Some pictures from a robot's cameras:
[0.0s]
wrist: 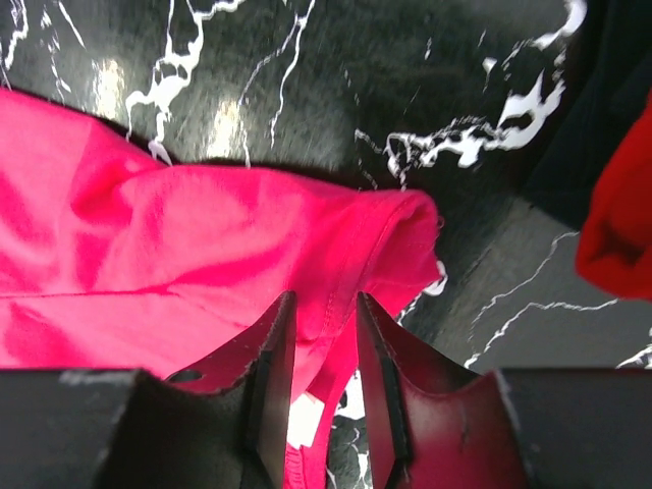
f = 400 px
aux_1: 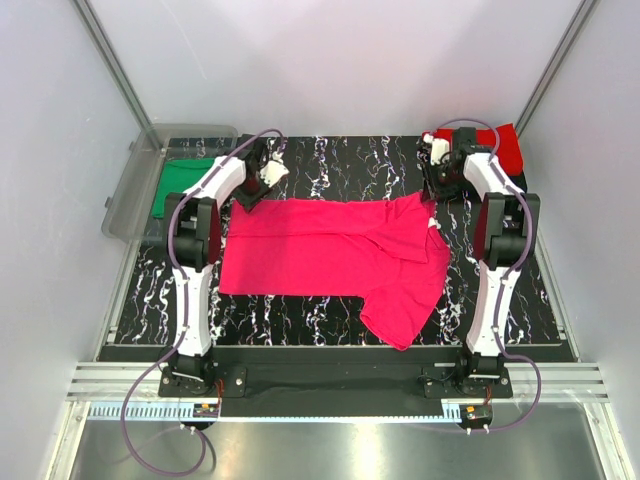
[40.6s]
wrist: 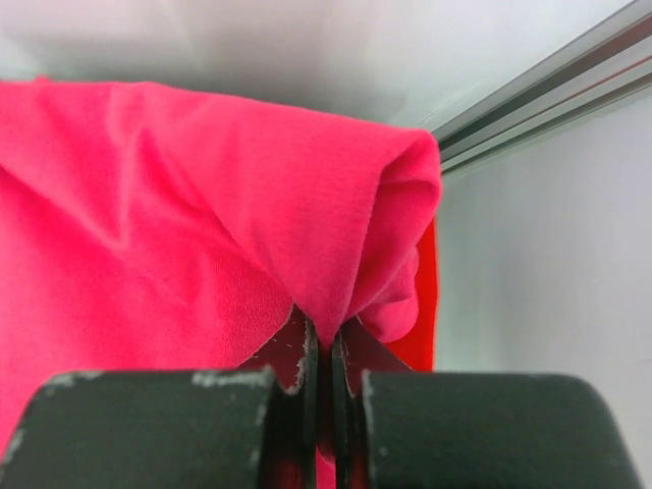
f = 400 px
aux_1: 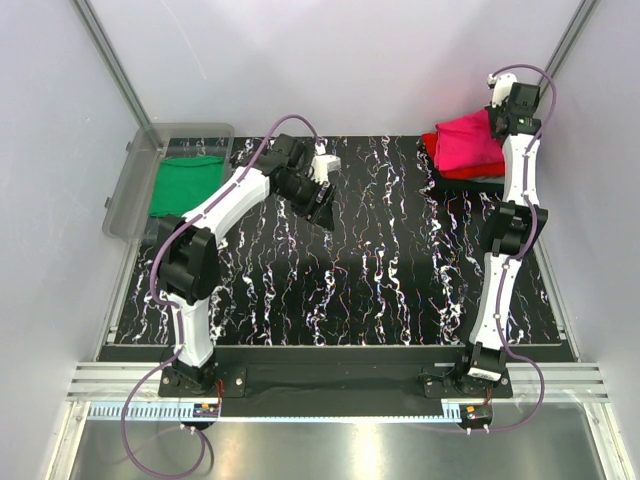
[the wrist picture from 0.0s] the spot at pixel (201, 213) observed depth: 16.8 cm
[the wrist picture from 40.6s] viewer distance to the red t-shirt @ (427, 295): 19.5 cm
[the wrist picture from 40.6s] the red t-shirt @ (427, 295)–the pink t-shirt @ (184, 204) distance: 11.9 cm
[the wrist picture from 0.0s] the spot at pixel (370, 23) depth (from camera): 14.5 cm
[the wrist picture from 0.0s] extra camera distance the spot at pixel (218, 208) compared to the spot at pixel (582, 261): 5.6 cm
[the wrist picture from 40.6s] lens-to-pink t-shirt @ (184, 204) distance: 14.4 cm
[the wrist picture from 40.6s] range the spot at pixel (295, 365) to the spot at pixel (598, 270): 18.7 cm
